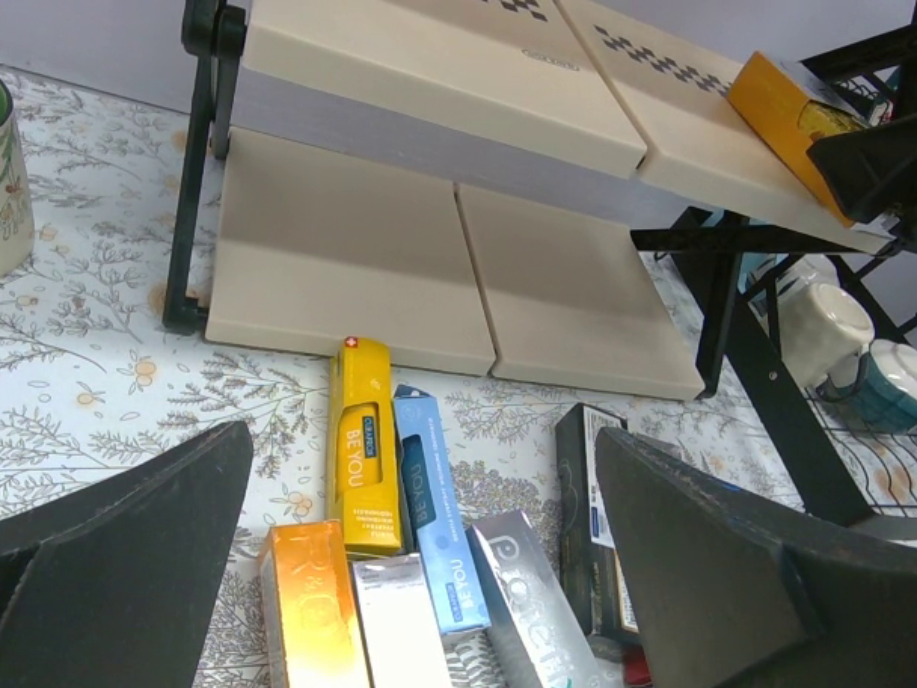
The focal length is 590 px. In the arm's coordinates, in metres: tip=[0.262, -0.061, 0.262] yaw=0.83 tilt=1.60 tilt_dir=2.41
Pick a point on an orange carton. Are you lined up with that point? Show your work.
Orange carton: at (315, 652)
Going straight down, the gripper lands at: (255, 673)
Error right in the picture ≈ 0.022 m
Error up in the picture ≈ 0.001 m
Picture right, in the arm's axes = (cos(yaw), sin(yaw)) = (cos(0.83), sin(0.83)) = (0.675, 0.738)
Picture up, in the arm's axes = (-sin(yaw), cos(yaw)) = (-0.738, 0.675)
Move = error right * picture right + error up * picture up = 0.022 * (0.675, 0.738) + 0.001 * (-0.738, 0.675) = (0.014, 0.017) m
Goal = tip + move = (0.262, -0.061) + (0.014, 0.017) = (0.276, -0.044) m
Distance to move = sqrt(0.014^2 + 0.017^2) = 0.022 m
Lined up (within 0.02 m)? 0.022 >= 0.02, so no
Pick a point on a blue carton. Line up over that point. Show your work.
Blue carton: at (457, 599)
Going straight down, the gripper lands at: (255, 673)
Error right in the picture ≈ 0.103 m
Error up in the picture ≈ 0.040 m
Picture right, in the arm's axes = (cos(yaw), sin(yaw)) = (cos(0.83), sin(0.83)) = (0.675, 0.738)
Picture up, in the arm's axes = (-sin(yaw), cos(yaw)) = (-0.738, 0.675)
Move = error right * picture right + error up * picture up = 0.103 * (0.675, 0.738) + 0.040 * (-0.738, 0.675) = (0.040, 0.103) m
Goal = tip + move = (0.262, -0.061) + (0.040, 0.103) = (0.302, 0.042) m
Distance to move = sqrt(0.040^2 + 0.103^2) = 0.110 m
Lined up to begin with (within 0.02 m)? 0.110 >= 0.02, so no
